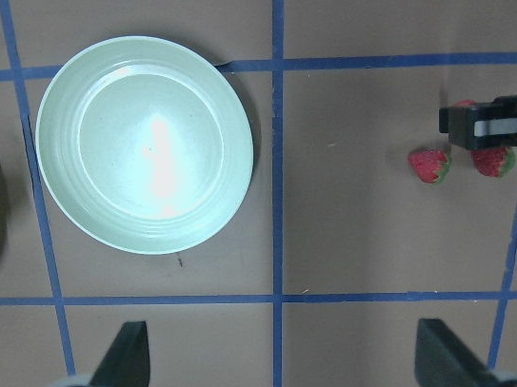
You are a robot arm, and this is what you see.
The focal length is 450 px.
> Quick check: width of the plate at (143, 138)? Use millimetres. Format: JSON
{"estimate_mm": 194}
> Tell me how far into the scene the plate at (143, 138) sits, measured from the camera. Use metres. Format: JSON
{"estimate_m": 0.416}
